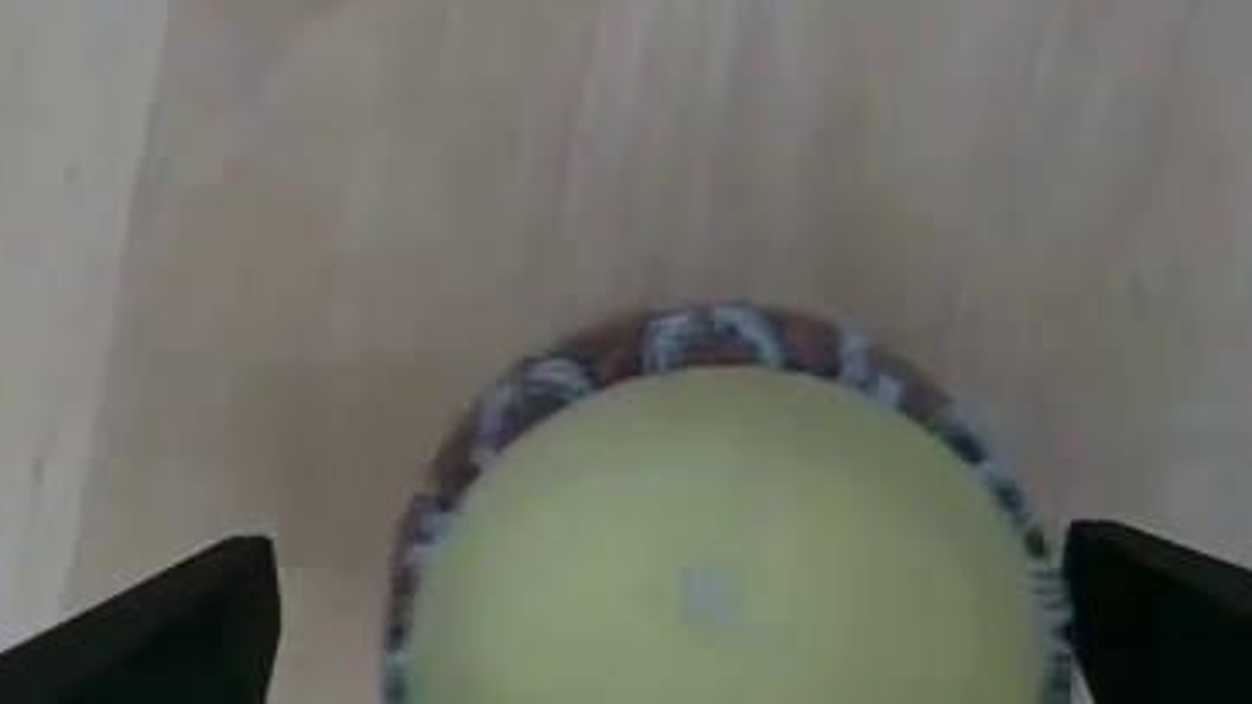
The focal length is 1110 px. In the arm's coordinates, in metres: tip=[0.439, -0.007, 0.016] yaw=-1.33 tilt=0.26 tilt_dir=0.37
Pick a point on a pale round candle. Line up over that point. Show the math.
Pale round candle: pixel (730, 647)
Where the gripper would land: (662, 566)
Offset right in the image: about 0.005 m
Offset up in the image: about -0.004 m
Image right, in the arm's axes = (cos(yaw), sin(yaw)) = (cos(-1.33), sin(-1.33)) = (0.238, -0.971)
Image up, in the arm's axes = (-sin(yaw), cos(yaw)) = (0.971, 0.238)
Move = offset right * image right + offset up * image up = 0.005 * (0.238, -0.971) + (-0.004) * (0.971, 0.238) = (-0.003, -0.006) m
Target = tip + move = (0.439, -0.007) + (-0.003, -0.006) = (0.436, -0.013) m
Length of the move = sqrt((-0.003)^2 + (-0.006)^2) = 0.007 m
Lined up before the move (within 0.02 m)? 0.007 < 0.02, so yes
